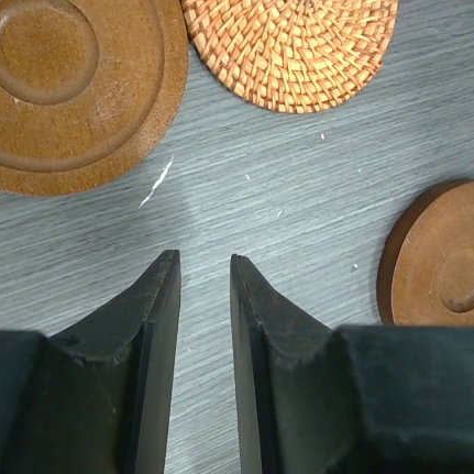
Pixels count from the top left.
For someone standing behind the camera and looking the same way, is the large brown coaster at column 23, row 56 to their left or right?
left
If air were blown at the large brown coaster at column 23, row 56 from the outside inward toward the photo's middle, which way would the large brown coaster at column 23, row 56 be pushed, left or right?
right
